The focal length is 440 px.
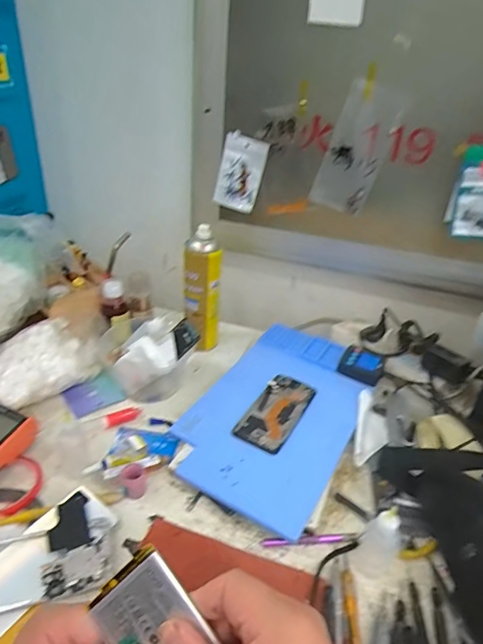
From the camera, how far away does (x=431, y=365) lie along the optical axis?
2.379ft

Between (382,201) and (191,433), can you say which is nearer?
(191,433)

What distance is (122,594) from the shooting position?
273 millimetres

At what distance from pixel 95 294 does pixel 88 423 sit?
0.830 feet

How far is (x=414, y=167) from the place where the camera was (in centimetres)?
70.2

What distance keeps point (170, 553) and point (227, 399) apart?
9.14 inches

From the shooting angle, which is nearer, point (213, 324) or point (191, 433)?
point (191, 433)

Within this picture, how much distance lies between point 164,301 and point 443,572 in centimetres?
78.9

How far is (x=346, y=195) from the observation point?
2.431 feet

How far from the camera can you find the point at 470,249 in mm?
745

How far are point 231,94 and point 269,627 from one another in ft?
2.38

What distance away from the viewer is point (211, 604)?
0.841 feet

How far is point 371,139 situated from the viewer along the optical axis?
0.70 m

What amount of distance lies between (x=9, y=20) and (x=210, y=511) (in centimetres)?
88.5

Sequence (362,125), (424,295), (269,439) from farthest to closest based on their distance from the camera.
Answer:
(424,295) > (362,125) > (269,439)

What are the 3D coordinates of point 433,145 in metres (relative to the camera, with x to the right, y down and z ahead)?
(0.296, -0.272, 0.679)

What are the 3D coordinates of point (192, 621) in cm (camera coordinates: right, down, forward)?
(-2.8, 17.4, 25.7)

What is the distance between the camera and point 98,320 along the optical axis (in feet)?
2.63

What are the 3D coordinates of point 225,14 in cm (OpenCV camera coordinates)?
(-2.4, -46.2, 66.4)

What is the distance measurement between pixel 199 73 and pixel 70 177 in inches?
16.00

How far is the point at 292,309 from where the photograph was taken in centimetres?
97.9

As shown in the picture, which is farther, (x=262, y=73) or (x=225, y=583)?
(x=262, y=73)

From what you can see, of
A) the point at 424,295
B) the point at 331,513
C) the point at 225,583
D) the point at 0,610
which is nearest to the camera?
the point at 225,583
